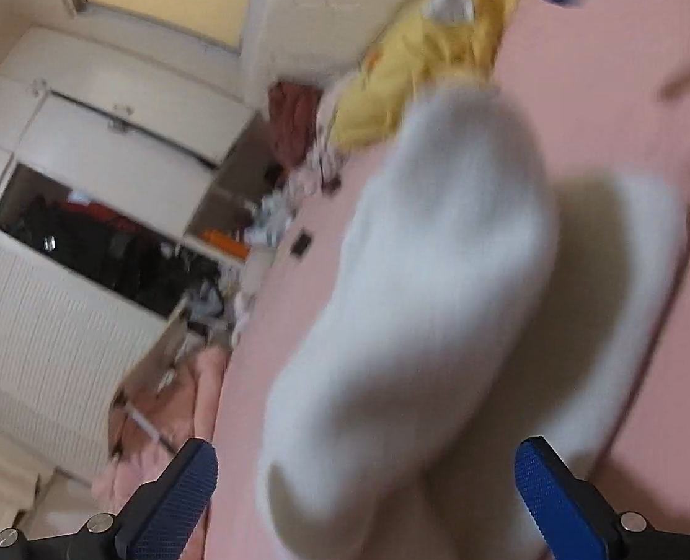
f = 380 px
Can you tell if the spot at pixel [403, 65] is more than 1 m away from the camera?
No
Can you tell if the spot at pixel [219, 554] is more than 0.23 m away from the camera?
Yes
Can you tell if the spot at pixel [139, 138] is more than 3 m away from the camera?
No
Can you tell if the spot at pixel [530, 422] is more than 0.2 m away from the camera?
No
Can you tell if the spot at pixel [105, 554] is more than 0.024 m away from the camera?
Yes
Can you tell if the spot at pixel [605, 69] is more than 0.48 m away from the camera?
No
